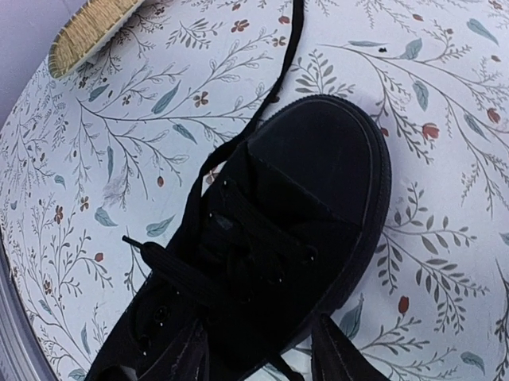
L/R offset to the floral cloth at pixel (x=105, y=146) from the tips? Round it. left by 14 centimeters
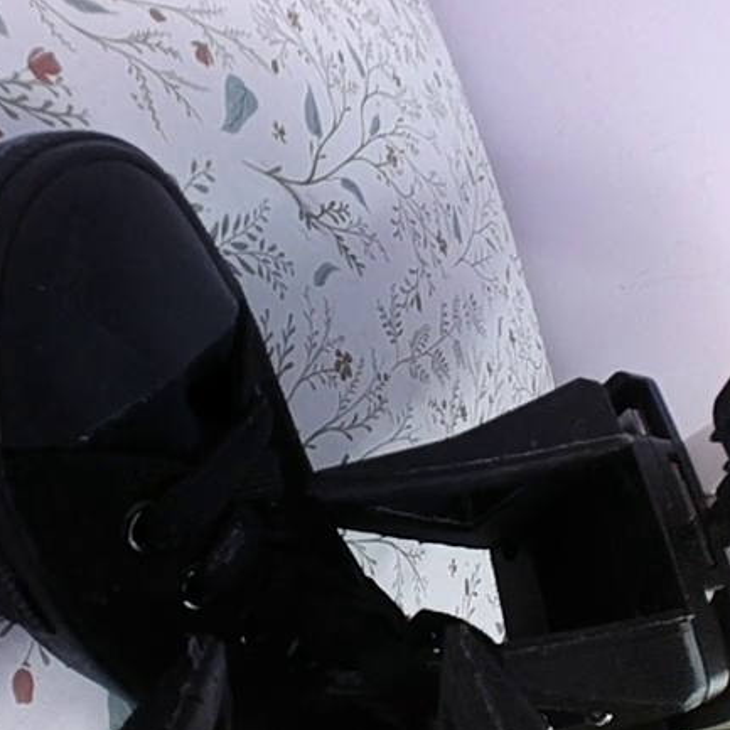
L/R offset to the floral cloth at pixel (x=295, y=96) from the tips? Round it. left by 2 centimeters
